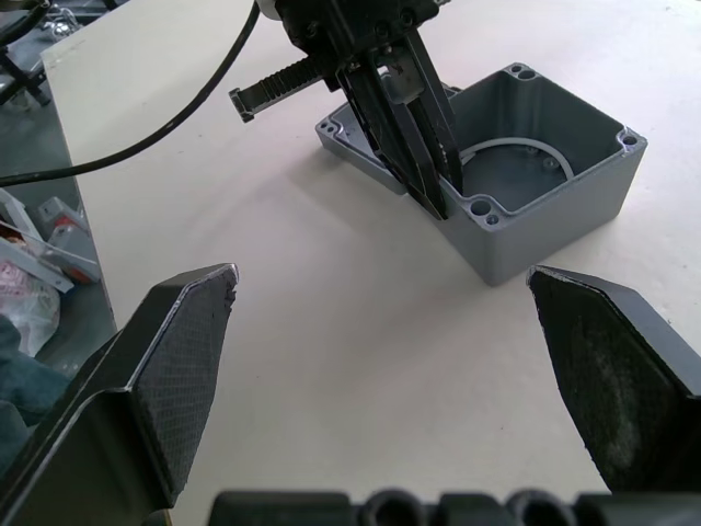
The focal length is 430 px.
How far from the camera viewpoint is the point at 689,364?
0.201 feet

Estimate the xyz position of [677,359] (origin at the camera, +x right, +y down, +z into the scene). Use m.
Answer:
(0.048, 0.015, 0.062)

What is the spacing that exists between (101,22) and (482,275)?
0.606 meters

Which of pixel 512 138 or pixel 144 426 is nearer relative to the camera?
pixel 144 426

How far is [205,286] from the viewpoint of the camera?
85mm

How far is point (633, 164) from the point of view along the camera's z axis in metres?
0.159

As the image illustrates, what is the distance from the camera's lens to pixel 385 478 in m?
0.153

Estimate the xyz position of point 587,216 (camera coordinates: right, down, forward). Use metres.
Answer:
(0.098, -0.018, 0.174)

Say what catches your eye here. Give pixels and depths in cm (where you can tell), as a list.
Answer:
- lid (357, 148): 24.8 cm
- box (548, 181)

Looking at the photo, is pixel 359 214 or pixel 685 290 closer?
pixel 685 290

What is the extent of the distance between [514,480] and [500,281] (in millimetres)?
76

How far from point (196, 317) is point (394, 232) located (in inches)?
5.80

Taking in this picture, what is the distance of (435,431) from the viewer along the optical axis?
15.7 cm

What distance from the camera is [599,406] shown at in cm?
7.5

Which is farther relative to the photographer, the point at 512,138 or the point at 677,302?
the point at 512,138

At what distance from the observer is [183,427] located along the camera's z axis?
72 millimetres

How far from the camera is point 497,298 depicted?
0.586 ft

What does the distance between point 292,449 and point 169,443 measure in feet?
0.366
